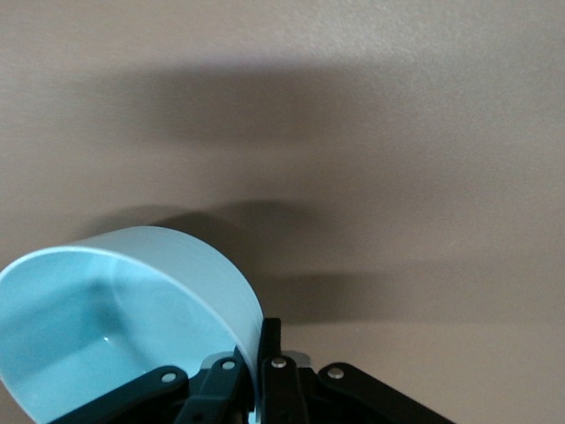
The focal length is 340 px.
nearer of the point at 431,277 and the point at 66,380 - the point at 66,380
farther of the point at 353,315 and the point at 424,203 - the point at 353,315
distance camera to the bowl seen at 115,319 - 163 millimetres
